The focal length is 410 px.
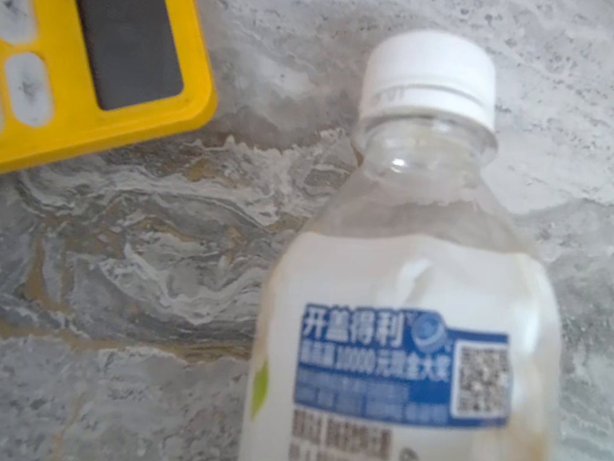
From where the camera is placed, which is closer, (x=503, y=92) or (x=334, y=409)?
(x=334, y=409)

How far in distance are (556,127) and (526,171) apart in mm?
19

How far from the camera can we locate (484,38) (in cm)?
13.1

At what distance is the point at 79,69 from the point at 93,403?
79 mm

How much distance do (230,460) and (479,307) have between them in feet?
0.28

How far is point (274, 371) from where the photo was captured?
0.07 m

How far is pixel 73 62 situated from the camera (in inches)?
4.65

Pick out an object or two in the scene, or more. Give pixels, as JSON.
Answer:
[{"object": "clear bottle", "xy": [412, 327]}]

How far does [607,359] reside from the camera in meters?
0.11

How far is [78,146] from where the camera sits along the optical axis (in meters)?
0.12

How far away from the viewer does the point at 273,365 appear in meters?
0.08

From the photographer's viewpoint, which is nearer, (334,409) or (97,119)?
(334,409)

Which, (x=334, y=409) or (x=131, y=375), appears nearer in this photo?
(x=334, y=409)

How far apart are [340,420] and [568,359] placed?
9.0 centimetres

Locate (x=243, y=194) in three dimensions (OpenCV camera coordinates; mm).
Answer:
(-17, -9, 127)

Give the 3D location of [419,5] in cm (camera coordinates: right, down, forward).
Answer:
(3.7, -6.8, 13.4)

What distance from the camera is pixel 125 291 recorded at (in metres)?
0.12

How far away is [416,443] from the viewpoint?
60 mm
